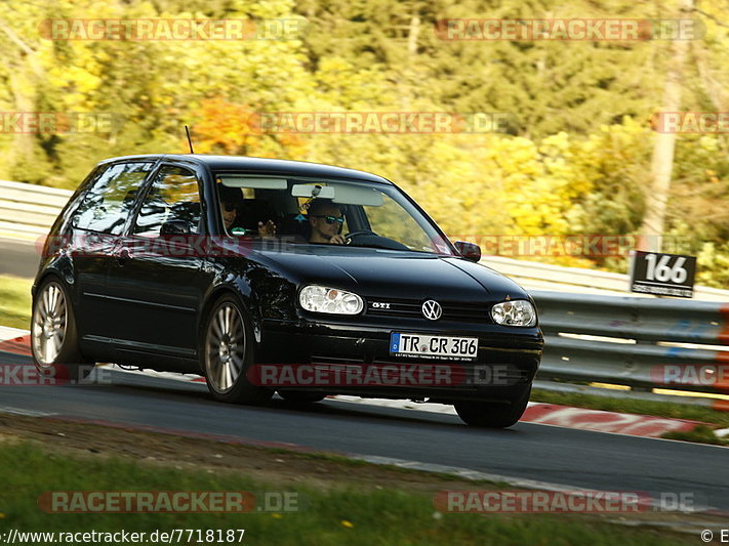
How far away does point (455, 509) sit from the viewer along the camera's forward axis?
10.6m

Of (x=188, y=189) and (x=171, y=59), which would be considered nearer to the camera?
(x=188, y=189)

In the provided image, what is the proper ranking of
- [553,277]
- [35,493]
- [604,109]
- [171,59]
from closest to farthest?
1. [35,493]
2. [553,277]
3. [171,59]
4. [604,109]

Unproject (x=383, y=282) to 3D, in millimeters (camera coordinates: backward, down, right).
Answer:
(-17140, 54, 115)

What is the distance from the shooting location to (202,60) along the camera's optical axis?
58736 mm

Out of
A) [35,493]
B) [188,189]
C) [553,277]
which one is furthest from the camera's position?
[553,277]

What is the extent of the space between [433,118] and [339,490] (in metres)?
48.7

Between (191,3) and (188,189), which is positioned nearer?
(188,189)

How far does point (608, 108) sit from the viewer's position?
225ft

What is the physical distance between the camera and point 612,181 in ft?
189

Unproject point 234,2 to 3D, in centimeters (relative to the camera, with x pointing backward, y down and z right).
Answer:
(-6489, -603, -290)

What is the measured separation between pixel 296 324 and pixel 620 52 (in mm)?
53990

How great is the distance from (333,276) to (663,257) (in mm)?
4945

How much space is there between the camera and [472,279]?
17.9m

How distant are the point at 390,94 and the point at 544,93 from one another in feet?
24.4

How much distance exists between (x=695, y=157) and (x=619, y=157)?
178 centimetres

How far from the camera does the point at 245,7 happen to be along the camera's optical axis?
213ft

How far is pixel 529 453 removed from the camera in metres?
15.4

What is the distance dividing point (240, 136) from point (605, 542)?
156 feet

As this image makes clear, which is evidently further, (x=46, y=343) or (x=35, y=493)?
(x=46, y=343)

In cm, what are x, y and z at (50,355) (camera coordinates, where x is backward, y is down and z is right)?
(-2111, 60, -227)

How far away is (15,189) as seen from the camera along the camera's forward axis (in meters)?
43.3

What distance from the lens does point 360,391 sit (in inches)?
669
